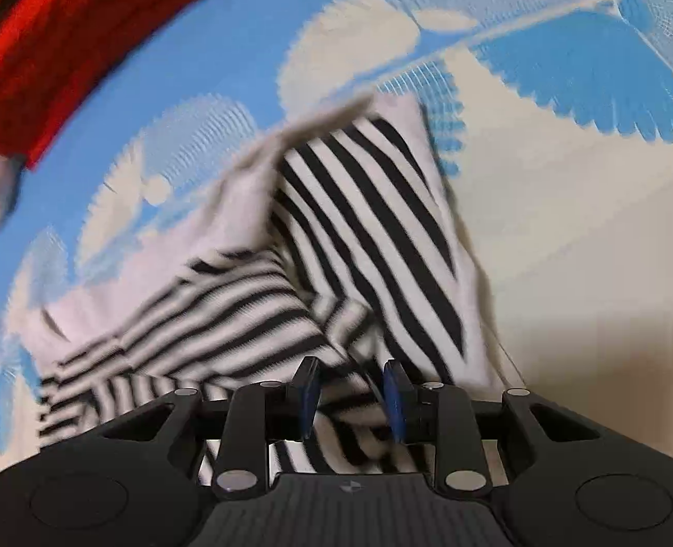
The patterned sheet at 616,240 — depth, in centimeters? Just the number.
16.1
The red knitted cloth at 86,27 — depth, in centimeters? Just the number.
44.6
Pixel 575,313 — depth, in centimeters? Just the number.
16.1
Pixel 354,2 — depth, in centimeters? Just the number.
31.5
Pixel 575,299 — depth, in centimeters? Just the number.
16.3
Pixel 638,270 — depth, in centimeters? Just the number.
15.1
